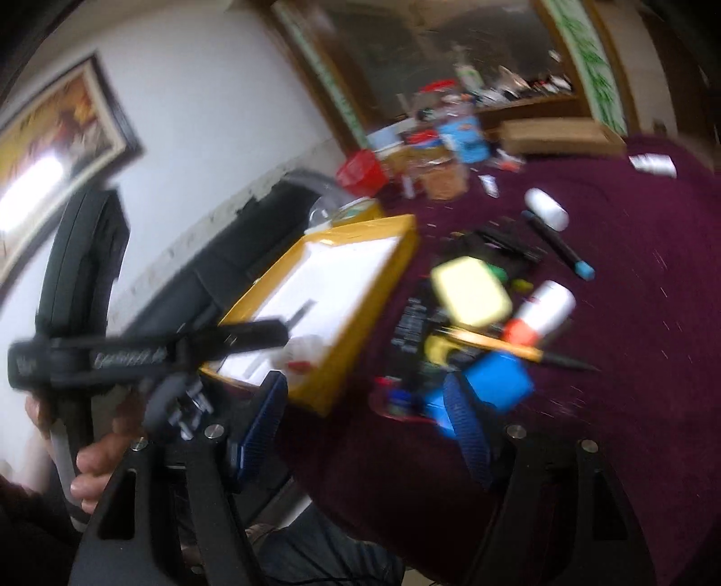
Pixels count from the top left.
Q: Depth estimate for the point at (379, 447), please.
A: 186 millimeters
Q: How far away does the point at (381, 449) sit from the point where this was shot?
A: 183 millimeters
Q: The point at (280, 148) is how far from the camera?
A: 1552 millimeters
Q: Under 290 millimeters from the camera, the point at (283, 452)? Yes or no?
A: yes
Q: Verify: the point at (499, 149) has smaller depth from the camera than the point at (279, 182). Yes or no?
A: yes
